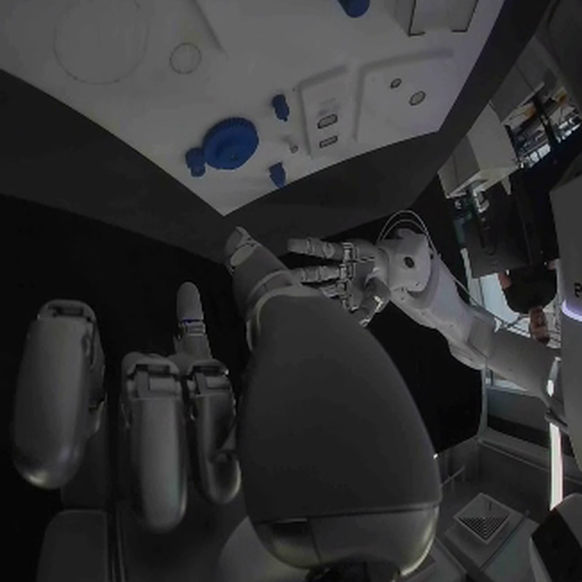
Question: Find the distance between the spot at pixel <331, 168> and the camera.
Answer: It's roughly 38.5 cm from the lens.

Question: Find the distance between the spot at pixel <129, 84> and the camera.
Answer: It's roughly 13.2 cm from the lens.

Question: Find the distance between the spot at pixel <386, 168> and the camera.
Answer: It's roughly 43.8 cm from the lens.

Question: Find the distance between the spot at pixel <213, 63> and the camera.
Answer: It's roughly 15.4 cm from the lens.

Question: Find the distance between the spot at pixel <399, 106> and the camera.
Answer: It's roughly 26.4 cm from the lens.

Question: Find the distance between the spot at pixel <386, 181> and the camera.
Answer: It's roughly 49.5 cm from the lens.

